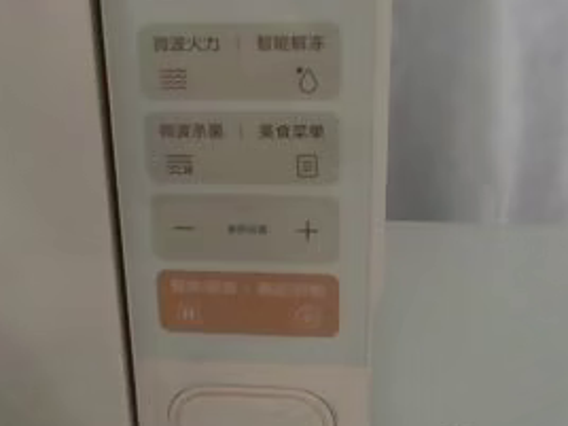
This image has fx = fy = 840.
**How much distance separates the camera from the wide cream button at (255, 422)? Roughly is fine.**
29 cm

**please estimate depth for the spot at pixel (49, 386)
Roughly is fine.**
29 cm

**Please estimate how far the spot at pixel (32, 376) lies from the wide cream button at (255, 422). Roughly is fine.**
8 cm

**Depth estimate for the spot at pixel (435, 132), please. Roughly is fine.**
63 cm

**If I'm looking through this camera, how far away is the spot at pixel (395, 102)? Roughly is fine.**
62 cm

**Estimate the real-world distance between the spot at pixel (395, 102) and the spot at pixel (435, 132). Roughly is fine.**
4 cm

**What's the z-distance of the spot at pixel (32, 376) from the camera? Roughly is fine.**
29 cm

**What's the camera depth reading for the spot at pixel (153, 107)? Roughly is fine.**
25 cm

